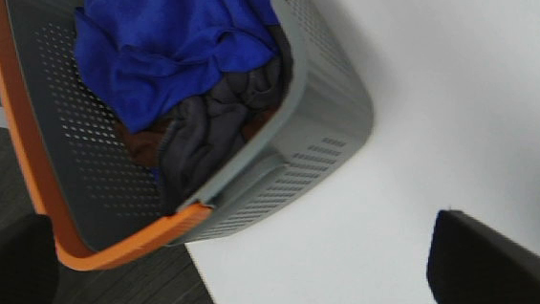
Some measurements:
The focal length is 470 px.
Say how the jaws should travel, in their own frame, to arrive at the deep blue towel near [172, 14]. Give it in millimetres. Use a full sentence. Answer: The move that takes the tool tip to the deep blue towel, in its own frame, is 69 mm to the left, 1 mm up and 412 mm forward.
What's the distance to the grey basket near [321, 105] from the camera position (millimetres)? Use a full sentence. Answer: In this image, the depth of the grey basket is roughly 322 mm.
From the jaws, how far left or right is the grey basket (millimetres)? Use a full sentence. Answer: Lining my fingers up with the grey basket takes a sideways move of 57 mm to the right.
